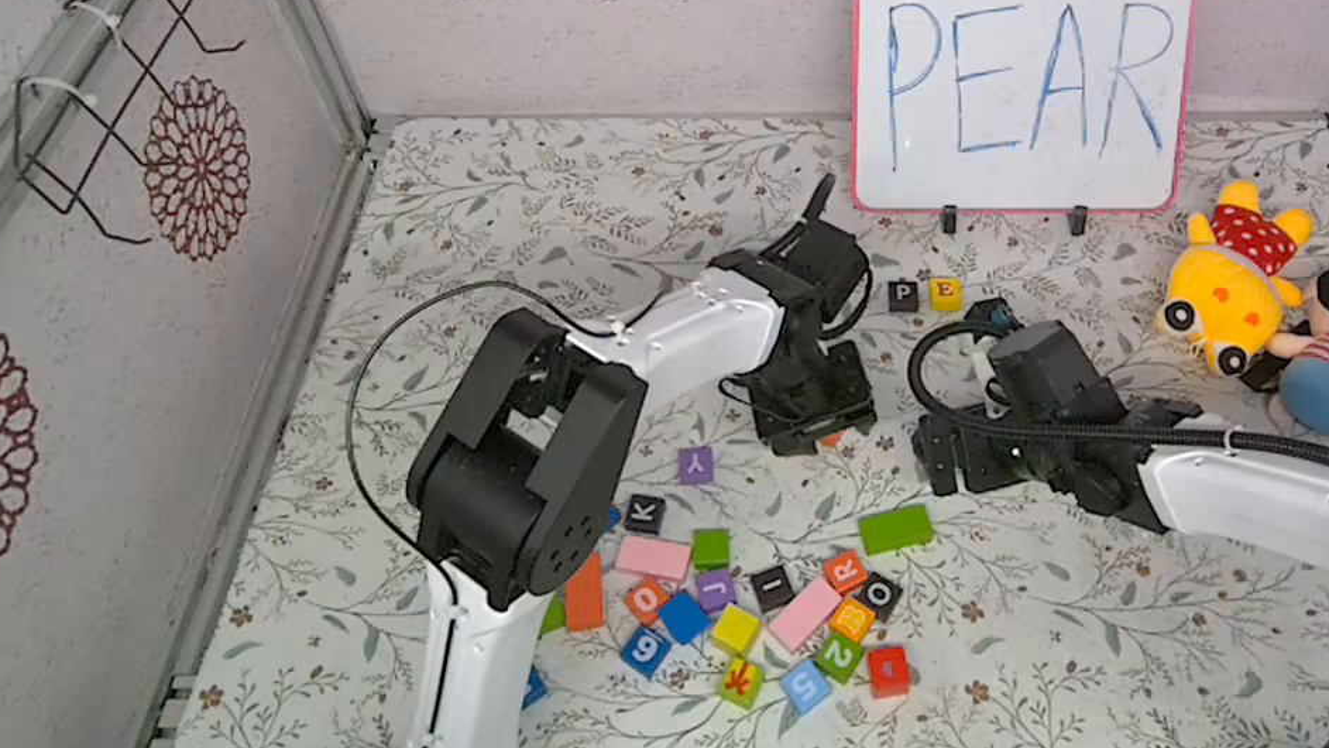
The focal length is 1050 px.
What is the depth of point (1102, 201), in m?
1.130
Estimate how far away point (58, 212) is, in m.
0.722
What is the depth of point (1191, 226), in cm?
107.1
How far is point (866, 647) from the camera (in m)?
0.855
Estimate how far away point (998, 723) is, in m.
0.821
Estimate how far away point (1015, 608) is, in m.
0.877
